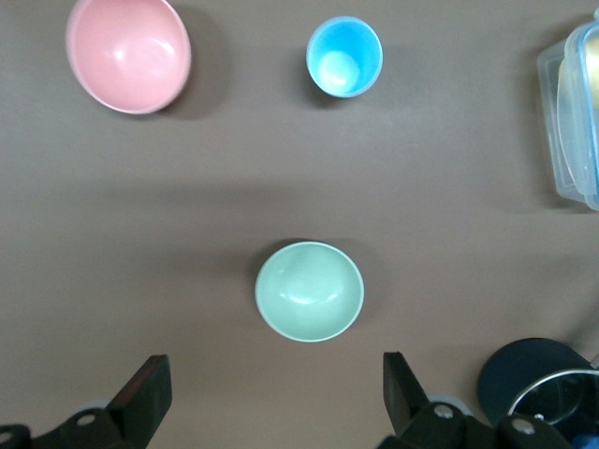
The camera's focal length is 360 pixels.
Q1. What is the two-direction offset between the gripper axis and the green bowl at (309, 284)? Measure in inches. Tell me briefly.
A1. Shift 1.0in right and 2.4in down.

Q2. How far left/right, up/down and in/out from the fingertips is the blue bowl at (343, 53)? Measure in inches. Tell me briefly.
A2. Move 2.6in right, 9.3in up and 11.9in forward.

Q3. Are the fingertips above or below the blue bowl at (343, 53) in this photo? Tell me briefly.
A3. In the photo, the fingertips are below the blue bowl at (343, 53).

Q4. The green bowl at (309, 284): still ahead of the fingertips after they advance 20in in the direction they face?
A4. nope

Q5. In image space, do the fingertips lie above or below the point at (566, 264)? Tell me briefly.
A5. The fingertips appear below the point at (566, 264) in the picture.

